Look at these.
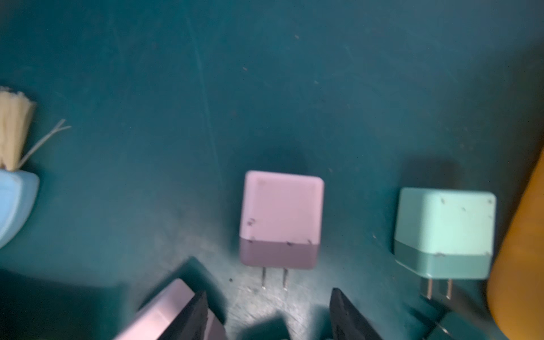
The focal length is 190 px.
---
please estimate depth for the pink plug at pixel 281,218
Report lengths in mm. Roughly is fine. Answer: 96 millimeters.
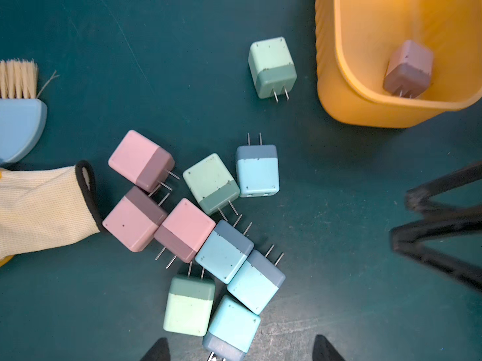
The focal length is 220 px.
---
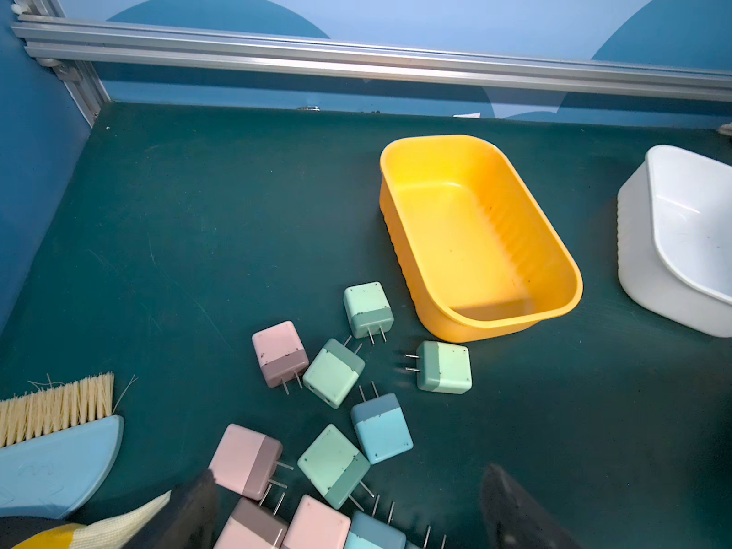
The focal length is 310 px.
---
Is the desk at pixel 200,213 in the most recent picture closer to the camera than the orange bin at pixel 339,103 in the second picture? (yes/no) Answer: No.
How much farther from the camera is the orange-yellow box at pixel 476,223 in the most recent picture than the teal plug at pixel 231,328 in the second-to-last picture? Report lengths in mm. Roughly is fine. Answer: 185 millimeters.
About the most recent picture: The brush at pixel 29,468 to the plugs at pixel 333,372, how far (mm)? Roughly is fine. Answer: 238 millimeters.
